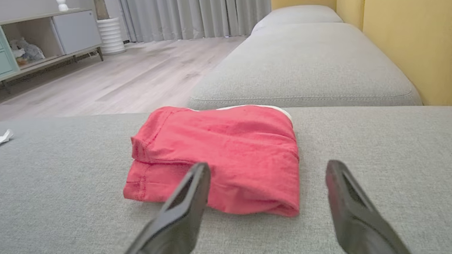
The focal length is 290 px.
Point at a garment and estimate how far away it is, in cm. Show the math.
Position in the image: (236, 138)
Edge pixels: (132, 153), (298, 162)
Size in the image = √((298 - 132)² + (162 - 153)²) = 166 px
Real size ≈ 15.8 cm
Distance = focal length · real size / size in the image = 290 · 15.8 / 166 = 27.6 cm
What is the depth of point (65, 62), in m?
2.908
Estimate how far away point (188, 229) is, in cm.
10.3
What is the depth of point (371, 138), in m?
0.373
